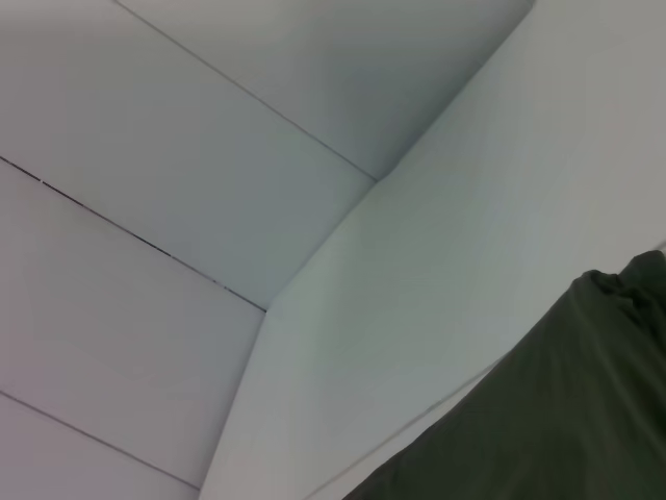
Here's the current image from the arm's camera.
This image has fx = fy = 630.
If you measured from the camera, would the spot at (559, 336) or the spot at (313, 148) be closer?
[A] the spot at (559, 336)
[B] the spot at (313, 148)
A
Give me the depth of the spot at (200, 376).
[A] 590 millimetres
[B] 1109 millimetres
B
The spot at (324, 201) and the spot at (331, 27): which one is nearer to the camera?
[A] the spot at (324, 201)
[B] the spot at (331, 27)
B
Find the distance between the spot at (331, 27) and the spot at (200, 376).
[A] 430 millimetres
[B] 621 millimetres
B
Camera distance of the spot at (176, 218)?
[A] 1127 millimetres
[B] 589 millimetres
A
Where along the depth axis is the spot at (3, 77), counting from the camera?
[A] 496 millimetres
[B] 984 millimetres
B
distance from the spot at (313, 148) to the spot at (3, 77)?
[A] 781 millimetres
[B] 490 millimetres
B
